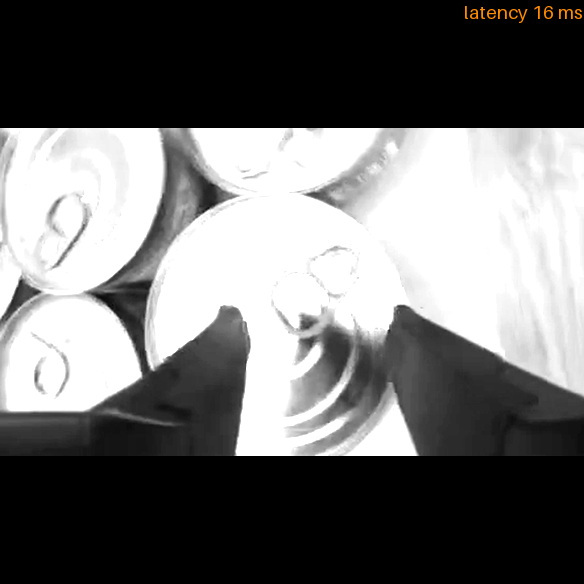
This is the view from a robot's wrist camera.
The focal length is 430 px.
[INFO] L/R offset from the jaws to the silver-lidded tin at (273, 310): 11 mm to the left
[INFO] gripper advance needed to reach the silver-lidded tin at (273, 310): 20 mm
